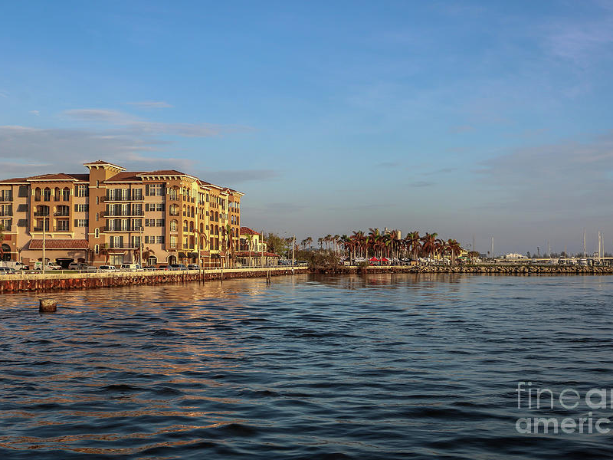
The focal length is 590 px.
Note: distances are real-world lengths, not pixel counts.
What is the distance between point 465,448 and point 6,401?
46.4ft

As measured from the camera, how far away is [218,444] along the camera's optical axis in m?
14.8

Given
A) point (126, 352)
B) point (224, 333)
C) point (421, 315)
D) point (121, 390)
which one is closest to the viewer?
point (121, 390)

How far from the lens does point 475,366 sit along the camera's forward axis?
2464 centimetres

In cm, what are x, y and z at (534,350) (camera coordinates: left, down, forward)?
(-1115, 591, 2885)

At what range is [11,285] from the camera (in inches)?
2764

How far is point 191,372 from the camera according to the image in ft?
77.1

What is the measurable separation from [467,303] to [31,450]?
52337 millimetres

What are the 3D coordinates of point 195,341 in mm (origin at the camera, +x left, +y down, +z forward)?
(6008, 6060, 32180)

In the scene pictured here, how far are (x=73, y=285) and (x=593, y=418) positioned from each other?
7241cm

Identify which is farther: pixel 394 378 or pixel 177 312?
pixel 177 312

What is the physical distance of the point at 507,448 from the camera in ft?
47.4

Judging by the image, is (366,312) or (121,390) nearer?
(121,390)

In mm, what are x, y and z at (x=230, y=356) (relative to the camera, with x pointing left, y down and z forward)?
(3549, 5878, 27594)

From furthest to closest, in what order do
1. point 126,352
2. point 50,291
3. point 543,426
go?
1. point 50,291
2. point 126,352
3. point 543,426

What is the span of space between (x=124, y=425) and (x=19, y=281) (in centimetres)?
6284

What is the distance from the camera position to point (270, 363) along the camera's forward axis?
25873 millimetres

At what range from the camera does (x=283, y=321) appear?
4317cm

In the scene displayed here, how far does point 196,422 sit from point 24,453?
4478 mm

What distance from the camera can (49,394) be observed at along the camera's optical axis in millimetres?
19812

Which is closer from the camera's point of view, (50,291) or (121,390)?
(121,390)

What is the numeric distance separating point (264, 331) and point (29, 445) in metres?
22.8

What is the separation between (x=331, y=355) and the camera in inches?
1101
